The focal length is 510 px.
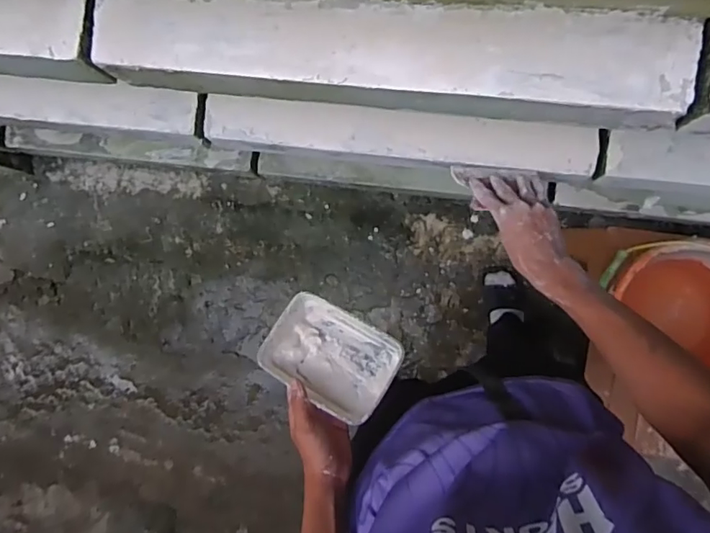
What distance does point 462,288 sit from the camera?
1.51 meters

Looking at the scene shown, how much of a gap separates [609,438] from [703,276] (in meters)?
0.65

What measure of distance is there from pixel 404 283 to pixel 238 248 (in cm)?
53.1

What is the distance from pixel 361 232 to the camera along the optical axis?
155.0 cm

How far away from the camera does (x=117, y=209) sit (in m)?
1.64

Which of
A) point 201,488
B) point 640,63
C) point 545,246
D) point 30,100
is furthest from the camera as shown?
point 201,488

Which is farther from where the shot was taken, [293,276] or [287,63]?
[293,276]

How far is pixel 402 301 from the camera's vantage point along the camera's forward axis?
153.0 cm

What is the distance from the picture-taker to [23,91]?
822 mm

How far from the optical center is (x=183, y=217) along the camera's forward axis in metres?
1.62

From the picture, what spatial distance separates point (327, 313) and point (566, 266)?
301 millimetres

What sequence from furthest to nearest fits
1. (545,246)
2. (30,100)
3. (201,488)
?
(201,488)
(30,100)
(545,246)

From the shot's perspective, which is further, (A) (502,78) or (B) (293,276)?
(B) (293,276)

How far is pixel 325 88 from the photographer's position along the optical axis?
51.7cm

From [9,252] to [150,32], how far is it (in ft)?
4.91

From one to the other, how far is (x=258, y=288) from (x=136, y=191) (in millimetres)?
508

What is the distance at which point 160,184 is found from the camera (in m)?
1.64

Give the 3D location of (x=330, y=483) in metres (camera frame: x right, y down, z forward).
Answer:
(-0.027, 0.245, 0.574)

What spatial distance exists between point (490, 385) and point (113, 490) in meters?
1.46

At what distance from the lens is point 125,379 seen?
63.39 inches

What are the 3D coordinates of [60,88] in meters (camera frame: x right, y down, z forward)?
(-0.468, -0.284, 0.810)

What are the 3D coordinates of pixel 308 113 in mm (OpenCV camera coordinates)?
(-72, -236, 785)

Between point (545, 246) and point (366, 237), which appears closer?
point (545, 246)
